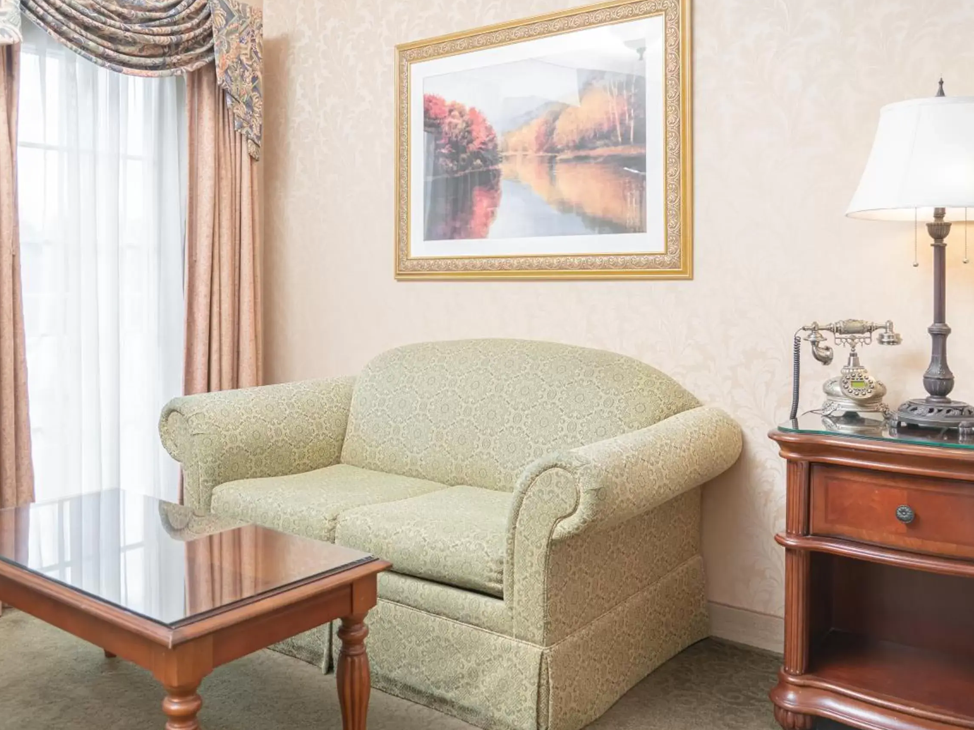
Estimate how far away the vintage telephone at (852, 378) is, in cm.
263.5
